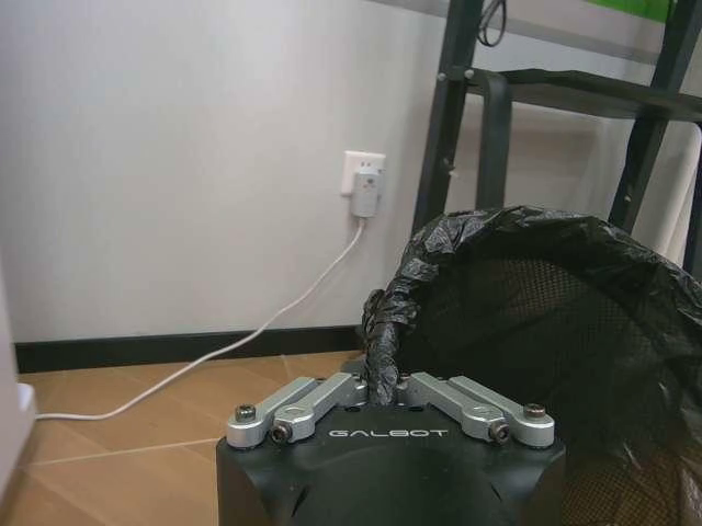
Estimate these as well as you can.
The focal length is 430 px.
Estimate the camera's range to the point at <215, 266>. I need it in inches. 32 in
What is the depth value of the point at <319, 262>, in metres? 0.89 m
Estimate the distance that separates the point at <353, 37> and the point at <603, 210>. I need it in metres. 0.78 m
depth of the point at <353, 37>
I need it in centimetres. 76 cm
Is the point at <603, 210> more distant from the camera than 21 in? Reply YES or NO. YES
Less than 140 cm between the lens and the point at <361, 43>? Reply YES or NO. YES
